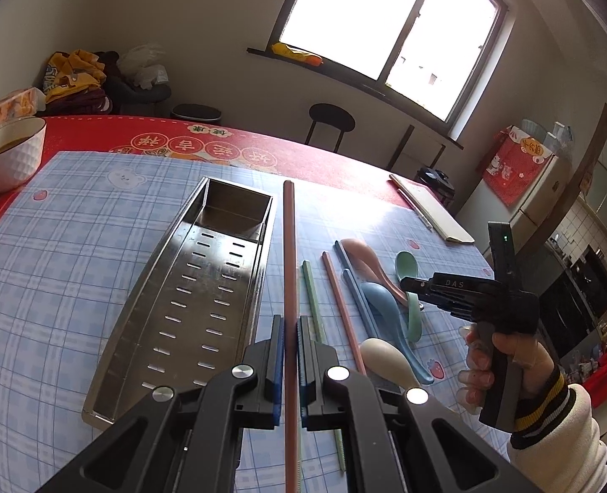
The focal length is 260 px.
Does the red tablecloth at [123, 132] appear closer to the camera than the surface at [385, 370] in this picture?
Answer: No.
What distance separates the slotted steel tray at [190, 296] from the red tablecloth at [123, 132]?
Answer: Approximately 16.1 inches.
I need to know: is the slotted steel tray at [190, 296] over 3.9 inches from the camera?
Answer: Yes.
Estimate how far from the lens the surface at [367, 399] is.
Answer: Approximately 2.3 inches.
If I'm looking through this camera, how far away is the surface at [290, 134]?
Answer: Approximately 50.6 inches.
